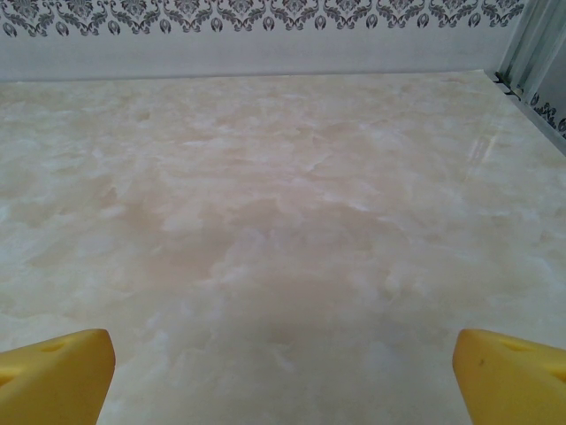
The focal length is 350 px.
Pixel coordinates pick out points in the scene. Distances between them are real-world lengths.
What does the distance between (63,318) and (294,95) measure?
0.942 ft

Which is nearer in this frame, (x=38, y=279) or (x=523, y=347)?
(x=523, y=347)

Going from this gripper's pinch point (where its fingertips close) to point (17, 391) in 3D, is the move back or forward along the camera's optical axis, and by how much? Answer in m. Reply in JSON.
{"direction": "back", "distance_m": 0.031}

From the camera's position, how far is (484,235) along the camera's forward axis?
22.9 centimetres

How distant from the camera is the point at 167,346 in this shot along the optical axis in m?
0.179

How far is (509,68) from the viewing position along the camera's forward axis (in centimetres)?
42.5

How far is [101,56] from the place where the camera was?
0.418 meters

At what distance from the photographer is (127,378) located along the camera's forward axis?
168 millimetres

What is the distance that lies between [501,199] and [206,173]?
0.224 metres

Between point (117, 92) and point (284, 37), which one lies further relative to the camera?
point (284, 37)

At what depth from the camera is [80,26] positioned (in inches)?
15.58

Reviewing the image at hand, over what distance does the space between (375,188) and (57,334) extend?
0.731 feet

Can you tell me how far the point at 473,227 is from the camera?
0.234 metres

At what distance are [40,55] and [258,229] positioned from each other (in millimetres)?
388

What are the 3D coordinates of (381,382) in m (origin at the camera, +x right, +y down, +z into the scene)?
(0.047, 0.080, 0.166)

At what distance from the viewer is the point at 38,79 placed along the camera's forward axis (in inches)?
16.57

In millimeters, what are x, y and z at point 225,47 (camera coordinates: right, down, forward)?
(-70, -203, 417)

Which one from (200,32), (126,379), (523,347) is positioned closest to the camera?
(523,347)

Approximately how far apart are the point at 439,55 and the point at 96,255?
0.436 meters

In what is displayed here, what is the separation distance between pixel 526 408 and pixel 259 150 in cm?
25.8

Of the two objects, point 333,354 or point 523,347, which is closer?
point 523,347

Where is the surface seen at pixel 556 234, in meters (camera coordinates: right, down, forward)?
(0.182, 0.012, 0.229)

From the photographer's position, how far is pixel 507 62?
0.426 meters

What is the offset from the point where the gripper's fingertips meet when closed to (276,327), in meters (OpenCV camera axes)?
(-0.004, 0.024, 0.093)

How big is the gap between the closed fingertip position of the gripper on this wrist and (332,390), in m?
0.088

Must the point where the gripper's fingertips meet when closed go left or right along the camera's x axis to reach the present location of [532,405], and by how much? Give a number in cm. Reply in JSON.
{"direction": "right", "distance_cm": 4.8}

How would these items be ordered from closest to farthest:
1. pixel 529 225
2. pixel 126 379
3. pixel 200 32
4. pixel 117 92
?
pixel 126 379
pixel 529 225
pixel 117 92
pixel 200 32
